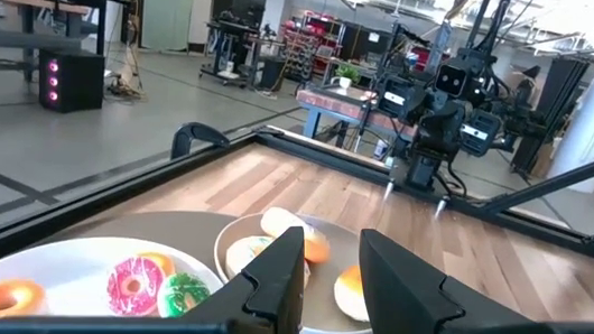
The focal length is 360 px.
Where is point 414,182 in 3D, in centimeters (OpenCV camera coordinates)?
(24.7, 3.2, 75.7)

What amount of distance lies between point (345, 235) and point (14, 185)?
2408 mm

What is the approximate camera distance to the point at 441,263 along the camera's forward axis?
1.675 feet

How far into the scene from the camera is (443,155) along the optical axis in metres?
0.72

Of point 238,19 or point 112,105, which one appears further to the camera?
point 238,19

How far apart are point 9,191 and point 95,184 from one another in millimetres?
444

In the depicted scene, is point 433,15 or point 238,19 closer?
point 433,15

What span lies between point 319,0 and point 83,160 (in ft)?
13.73

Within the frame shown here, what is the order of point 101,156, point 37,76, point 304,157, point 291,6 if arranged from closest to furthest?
1. point 304,157
2. point 101,156
3. point 37,76
4. point 291,6

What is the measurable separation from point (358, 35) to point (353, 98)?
3.52 m

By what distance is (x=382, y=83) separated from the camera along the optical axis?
0.60m

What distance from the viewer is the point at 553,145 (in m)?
5.31

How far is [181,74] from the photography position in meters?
5.98

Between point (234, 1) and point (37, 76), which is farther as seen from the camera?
point (234, 1)

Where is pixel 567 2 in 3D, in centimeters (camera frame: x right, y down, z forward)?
(347.4, -210.4, 462.6)

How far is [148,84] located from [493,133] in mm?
5451

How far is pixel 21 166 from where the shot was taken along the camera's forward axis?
2380 millimetres

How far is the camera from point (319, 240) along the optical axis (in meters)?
0.37

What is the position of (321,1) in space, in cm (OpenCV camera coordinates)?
(36.4, -245.2, 550.0)

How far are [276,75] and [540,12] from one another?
12.376ft

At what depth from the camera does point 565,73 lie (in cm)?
459.8

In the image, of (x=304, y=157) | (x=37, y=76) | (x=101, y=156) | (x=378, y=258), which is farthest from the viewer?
(x=37, y=76)

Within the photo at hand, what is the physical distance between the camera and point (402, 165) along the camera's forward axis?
0.87 m
